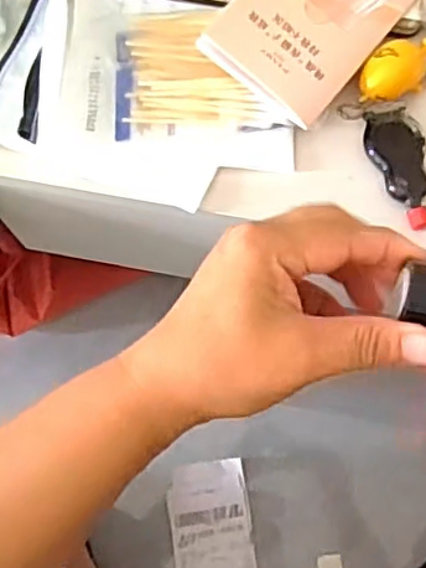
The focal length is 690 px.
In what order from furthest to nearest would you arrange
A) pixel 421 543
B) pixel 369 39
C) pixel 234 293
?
pixel 421 543 → pixel 369 39 → pixel 234 293

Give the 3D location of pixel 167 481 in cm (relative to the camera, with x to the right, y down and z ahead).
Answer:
(-4.8, 21.3, 80.6)

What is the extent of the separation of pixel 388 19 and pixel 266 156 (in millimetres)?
125

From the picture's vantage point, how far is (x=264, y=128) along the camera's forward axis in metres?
0.44

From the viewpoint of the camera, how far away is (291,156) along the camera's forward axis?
1.437 ft

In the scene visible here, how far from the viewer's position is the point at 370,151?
1.412ft

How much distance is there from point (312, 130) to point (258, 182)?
0.05 meters

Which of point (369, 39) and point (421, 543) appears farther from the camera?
point (421, 543)

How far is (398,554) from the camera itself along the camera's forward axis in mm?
768

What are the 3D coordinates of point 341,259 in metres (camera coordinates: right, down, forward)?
(0.055, -0.011, 0.297)

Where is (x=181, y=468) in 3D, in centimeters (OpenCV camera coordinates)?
(-3.3, 19.9, 80.9)

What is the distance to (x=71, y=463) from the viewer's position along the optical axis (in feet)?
0.93

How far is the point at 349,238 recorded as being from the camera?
298mm

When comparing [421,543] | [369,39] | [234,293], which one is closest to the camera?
[234,293]

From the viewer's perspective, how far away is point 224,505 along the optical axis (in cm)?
79.6

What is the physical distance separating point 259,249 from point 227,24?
191 millimetres

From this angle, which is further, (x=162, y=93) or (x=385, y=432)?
(x=385, y=432)

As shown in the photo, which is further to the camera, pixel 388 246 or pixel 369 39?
pixel 369 39

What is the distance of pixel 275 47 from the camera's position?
41.1 centimetres

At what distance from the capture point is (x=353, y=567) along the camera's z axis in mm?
771

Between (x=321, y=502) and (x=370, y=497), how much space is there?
0.176ft

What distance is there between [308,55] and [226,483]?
1.729 feet

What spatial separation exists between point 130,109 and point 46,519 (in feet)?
0.86
